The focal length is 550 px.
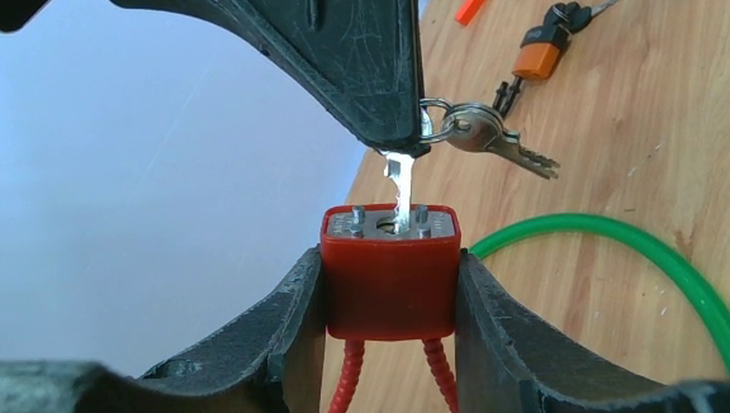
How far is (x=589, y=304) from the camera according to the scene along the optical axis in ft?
0.996

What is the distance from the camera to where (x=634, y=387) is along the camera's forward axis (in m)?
0.063

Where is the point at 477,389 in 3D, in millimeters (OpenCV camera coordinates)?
(20, 33, 98)

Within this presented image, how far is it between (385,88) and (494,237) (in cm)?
28.6

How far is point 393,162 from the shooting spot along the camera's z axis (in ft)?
0.443

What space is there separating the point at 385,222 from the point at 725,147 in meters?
0.232

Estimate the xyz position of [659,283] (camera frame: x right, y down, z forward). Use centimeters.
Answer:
(15.0, 3.9, 27.0)

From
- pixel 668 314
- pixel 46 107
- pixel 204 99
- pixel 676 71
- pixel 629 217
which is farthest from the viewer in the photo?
pixel 204 99

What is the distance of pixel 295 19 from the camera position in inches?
5.27

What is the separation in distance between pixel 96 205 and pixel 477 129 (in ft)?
1.952

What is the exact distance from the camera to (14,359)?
57.7 cm

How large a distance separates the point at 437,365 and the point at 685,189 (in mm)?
210

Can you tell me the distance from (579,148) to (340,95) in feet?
0.960

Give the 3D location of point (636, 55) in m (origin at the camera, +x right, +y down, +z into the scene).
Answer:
(0.191, -0.106, 0.370)

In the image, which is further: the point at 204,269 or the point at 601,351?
the point at 204,269

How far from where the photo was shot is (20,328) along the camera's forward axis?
583 millimetres

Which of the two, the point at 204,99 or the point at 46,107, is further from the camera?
the point at 204,99

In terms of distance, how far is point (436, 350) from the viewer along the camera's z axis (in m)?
0.145

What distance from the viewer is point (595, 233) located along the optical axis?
31.6 centimetres

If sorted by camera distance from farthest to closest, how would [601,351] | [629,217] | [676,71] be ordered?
[676,71], [629,217], [601,351]

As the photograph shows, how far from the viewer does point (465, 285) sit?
0.116m

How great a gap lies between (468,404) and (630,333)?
0.655 feet

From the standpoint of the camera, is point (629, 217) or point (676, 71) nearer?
point (629, 217)
